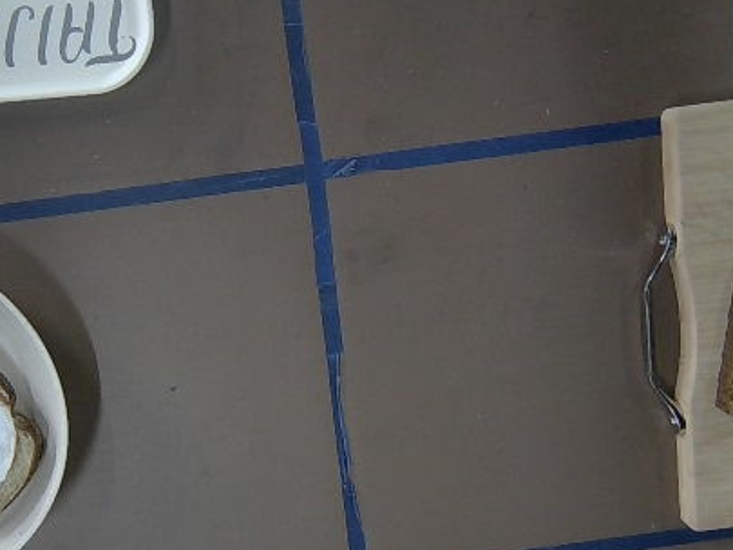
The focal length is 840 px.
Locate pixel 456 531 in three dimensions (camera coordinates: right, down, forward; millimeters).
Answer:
(53, 149, 489)

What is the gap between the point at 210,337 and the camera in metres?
0.463

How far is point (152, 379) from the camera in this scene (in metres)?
0.463

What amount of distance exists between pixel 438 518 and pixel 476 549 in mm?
30

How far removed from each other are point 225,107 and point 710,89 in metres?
0.260

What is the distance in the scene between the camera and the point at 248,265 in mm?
459

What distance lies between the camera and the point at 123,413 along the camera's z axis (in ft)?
1.524

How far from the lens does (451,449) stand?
1.583ft

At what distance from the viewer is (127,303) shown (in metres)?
0.457

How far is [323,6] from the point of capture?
0.445 meters

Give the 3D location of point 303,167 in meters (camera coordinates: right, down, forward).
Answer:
(-0.034, -0.058, 0.455)

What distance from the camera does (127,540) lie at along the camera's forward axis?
474 mm

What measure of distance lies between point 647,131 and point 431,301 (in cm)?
14.7

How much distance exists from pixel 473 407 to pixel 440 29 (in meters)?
0.207

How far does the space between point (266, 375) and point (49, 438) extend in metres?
0.126

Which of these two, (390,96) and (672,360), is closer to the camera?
(390,96)

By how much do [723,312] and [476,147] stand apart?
0.161 m

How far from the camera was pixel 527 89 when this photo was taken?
46.0cm

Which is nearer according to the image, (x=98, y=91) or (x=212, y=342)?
(x=98, y=91)

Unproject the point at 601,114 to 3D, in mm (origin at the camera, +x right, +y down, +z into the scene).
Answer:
(126, -86, 466)
